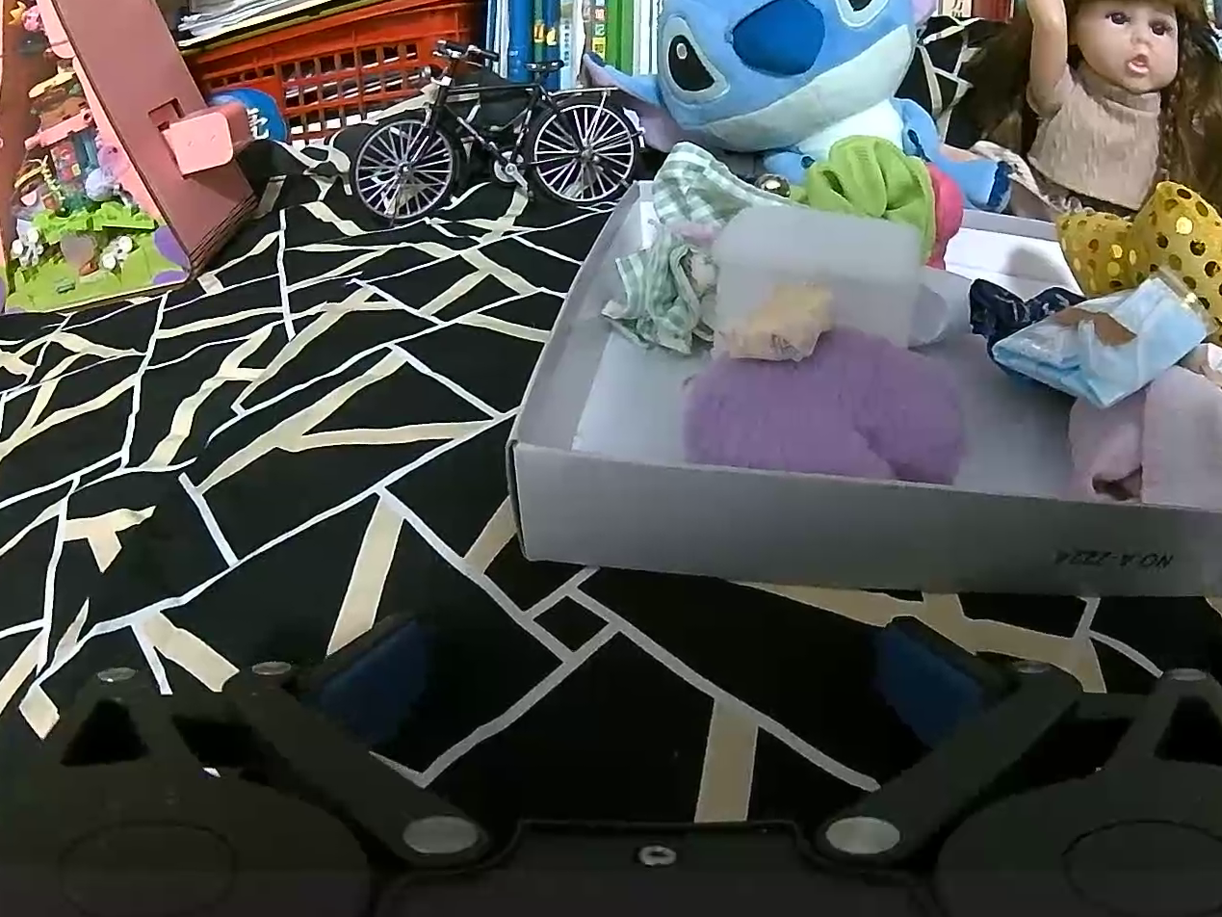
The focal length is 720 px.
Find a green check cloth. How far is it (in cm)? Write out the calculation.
Pixel: (668, 278)
Edges: (641, 343), (728, 169)
Size in the image = sqrt((728 - 641)^2 + (343 - 169)^2) = 195 px
True size ≈ 7.1 cm
Distance = focal length * true size / size in the image = 720 * 7.1 / 195 = 26.2 cm
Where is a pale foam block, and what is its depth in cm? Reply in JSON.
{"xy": [871, 270], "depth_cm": 20.1}
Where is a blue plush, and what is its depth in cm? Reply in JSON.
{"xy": [786, 39], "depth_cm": 30.7}
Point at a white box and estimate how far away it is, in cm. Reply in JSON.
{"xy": [604, 491], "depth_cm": 16.1}
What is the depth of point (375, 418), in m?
0.228
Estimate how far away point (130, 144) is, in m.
0.292
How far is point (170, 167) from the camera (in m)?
0.326
